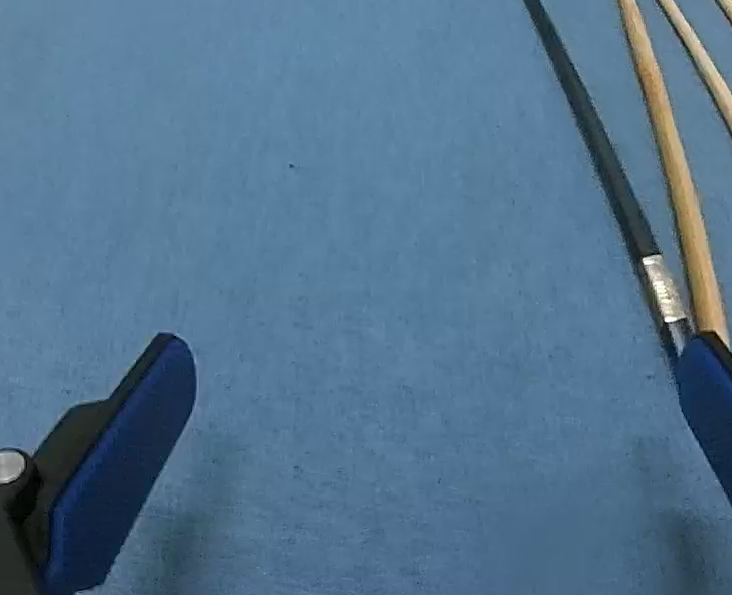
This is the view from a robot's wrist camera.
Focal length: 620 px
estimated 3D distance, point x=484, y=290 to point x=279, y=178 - 7.2 centimetres
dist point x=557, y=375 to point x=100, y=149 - 16.4 centimetres
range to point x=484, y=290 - 16.0 centimetres
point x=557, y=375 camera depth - 14.6 centimetres
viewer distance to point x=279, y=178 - 18.5 centimetres
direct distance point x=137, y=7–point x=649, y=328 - 24.6 centimetres
